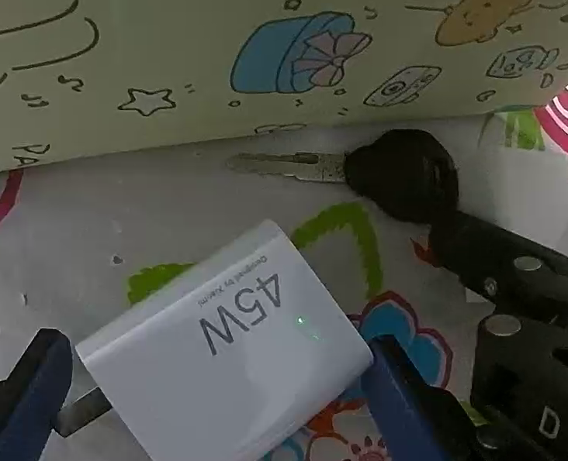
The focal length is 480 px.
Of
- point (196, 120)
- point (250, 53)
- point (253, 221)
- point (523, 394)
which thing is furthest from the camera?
point (253, 221)

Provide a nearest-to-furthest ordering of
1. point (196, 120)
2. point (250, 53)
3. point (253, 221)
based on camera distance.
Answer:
point (250, 53), point (196, 120), point (253, 221)

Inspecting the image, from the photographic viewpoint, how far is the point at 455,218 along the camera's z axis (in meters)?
0.134

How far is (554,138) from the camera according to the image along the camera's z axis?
0.175 m

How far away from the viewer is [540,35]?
103 millimetres

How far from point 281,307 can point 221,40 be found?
59mm

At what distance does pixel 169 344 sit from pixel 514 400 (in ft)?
0.229

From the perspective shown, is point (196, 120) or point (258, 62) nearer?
point (258, 62)

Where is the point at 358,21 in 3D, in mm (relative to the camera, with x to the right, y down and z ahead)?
(16, -41, 87)

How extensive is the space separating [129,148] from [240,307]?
0.054 meters

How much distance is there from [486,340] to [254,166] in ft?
0.285

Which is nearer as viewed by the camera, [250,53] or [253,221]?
[250,53]

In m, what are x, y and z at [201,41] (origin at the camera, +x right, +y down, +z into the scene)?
(-0.015, -0.035, 0.083)

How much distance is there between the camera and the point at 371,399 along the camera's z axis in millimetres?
108

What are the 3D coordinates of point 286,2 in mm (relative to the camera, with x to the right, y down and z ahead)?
(1, -40, 77)

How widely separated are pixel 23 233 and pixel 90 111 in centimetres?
4.8

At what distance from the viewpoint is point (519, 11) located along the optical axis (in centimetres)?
9.1

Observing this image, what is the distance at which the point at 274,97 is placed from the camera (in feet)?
0.369

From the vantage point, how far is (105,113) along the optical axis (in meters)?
0.101

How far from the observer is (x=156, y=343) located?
3.84 inches

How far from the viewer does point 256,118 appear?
0.405 ft

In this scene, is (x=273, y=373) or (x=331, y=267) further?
(x=331, y=267)

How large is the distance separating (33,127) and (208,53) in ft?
0.153
